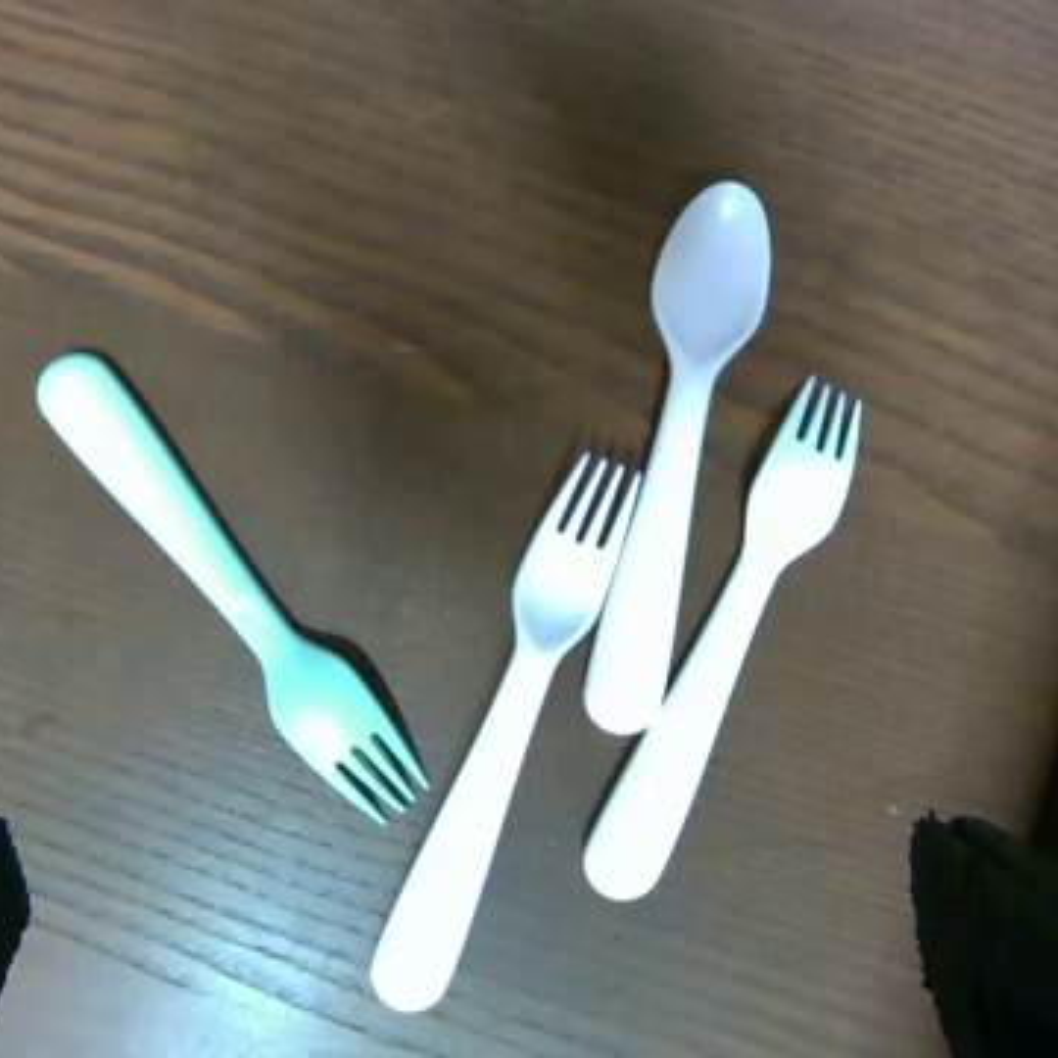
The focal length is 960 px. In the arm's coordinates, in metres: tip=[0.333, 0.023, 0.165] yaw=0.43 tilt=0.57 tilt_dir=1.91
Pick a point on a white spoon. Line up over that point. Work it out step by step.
White spoon: at (715, 260)
Going straight down, the gripper lands at: (415, 720)
Offset right in the image ≈ 0.083 m
Offset up in the image ≈ 0.130 m
Image right, in the arm's axes = (cos(yaw), sin(yaw)) = (cos(0.43), sin(0.43)) = (0.909, 0.417)
Image up, in the arm's axes = (-sin(yaw), cos(yaw)) = (-0.417, 0.909)
Move = offset right * image right + offset up * image up = 0.083 * (0.909, 0.417) + 0.130 * (-0.417, 0.909) = (0.021, 0.153) m
Target = tip + move = (0.333, 0.023) + (0.021, 0.153) = (0.354, 0.176) m
Distance to move = sqrt(0.021^2 + 0.153^2) = 0.154 m
Lined up before moving (within 0.02 m)? 0.154 >= 0.02, so no
